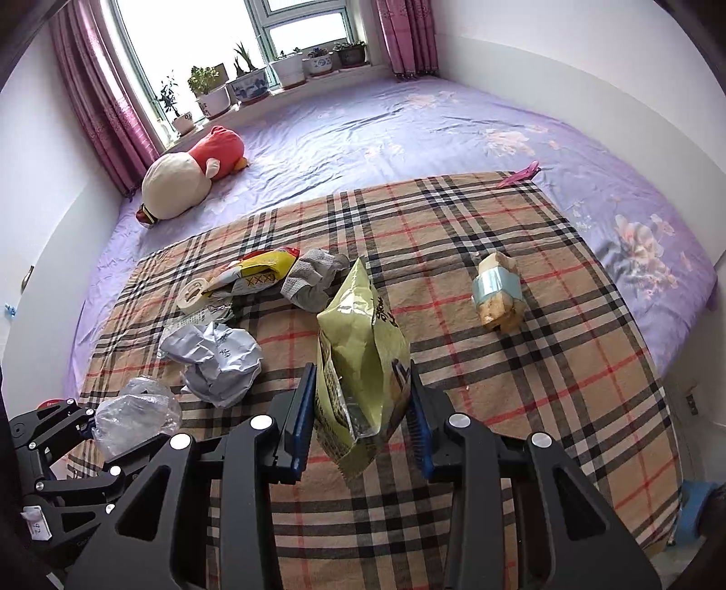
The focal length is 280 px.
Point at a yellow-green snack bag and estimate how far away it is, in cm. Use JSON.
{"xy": [364, 361], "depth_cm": 8.5}
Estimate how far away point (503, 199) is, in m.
0.246
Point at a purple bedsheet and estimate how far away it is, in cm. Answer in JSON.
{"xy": [381, 132], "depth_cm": 95.8}
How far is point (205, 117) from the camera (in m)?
1.232
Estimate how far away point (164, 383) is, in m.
0.189
